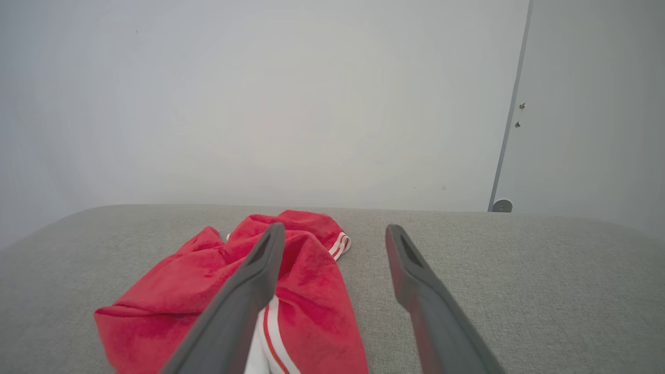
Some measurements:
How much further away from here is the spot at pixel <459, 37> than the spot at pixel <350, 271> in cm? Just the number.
16.0

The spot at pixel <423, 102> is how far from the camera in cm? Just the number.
49.6

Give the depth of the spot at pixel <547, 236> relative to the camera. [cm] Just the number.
31.1

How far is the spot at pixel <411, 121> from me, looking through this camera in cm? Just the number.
51.6

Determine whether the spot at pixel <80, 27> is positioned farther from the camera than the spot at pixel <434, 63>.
yes

